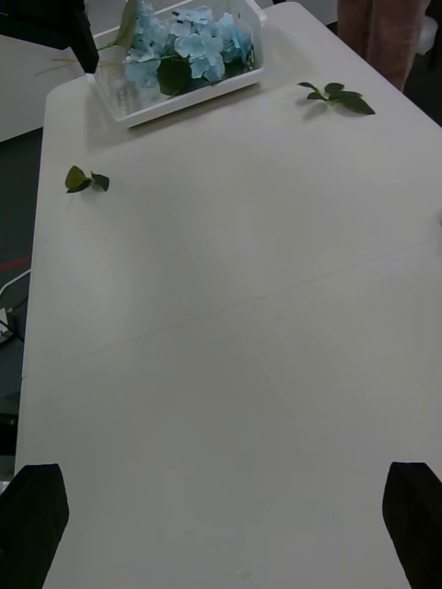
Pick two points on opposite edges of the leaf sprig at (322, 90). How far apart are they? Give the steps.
Actual span ≈ 13.6 cm
Edge pixels: (298, 84), (367, 103)
Span in pixels = √((367 - 298)² + (103 - 84)²) = 72 px
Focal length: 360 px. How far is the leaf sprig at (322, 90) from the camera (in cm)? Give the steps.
Distance from the camera = focal length × actual span / span in pixels = 360 × 13.6 / 72 = 68.0 cm
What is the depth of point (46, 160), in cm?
80.7
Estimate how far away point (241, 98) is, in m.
0.76
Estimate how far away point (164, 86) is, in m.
0.82
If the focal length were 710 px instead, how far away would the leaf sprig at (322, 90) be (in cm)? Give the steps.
Distance from the camera = focal length × actual span / span in pixels = 710 × 13.6 / 72 = 134.1 cm
